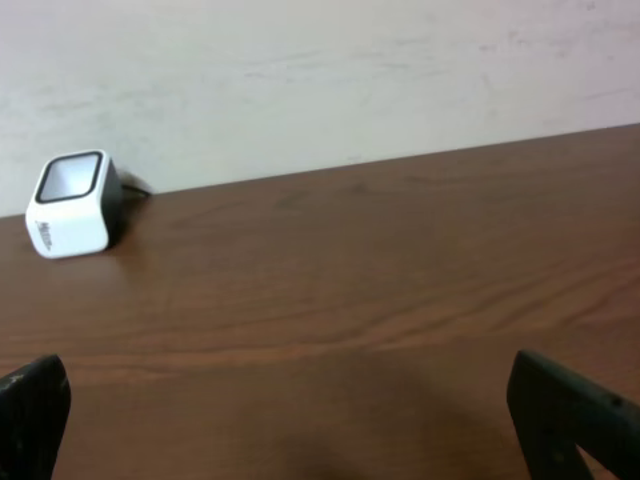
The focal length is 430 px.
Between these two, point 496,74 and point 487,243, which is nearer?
point 487,243

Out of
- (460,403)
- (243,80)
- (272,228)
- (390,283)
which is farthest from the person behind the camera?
(243,80)

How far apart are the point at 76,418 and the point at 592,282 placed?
0.397 metres

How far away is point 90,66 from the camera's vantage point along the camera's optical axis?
50.7 cm

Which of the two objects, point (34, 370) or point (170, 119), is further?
point (170, 119)

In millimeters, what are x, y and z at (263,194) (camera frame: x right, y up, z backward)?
(-74, 60, -558)

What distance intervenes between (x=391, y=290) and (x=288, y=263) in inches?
4.10

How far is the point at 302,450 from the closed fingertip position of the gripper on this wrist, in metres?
0.183

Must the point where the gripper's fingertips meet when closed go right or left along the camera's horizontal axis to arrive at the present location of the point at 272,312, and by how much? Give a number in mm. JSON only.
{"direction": "left", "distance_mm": 32}

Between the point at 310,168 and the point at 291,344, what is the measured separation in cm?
33.0

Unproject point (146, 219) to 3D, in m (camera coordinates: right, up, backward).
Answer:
(-0.223, 0.026, -0.537)

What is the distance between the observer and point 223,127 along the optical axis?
563 mm

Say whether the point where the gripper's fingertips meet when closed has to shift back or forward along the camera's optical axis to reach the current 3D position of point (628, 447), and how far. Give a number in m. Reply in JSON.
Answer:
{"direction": "back", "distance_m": 0.025}

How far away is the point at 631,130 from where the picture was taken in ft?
1.959

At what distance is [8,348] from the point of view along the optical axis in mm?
354

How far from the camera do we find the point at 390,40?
53.0 centimetres

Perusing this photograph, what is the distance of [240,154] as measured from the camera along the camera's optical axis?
58.3 cm

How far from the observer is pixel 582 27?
548 mm

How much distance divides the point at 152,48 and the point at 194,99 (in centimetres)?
7.5

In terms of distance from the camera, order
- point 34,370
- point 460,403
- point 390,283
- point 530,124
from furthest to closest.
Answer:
point 530,124, point 390,283, point 460,403, point 34,370

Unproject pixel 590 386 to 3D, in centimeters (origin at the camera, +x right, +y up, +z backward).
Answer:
(4.8, -2.6, -8.1)

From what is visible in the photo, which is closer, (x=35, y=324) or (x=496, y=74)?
(x=35, y=324)

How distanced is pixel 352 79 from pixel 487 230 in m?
0.255

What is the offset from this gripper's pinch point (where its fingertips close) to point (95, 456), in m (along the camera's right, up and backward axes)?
(-0.133, -0.103, -0.166)

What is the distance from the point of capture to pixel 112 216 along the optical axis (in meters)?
0.499

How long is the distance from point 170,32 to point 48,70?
0.161 meters

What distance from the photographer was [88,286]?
1.390ft
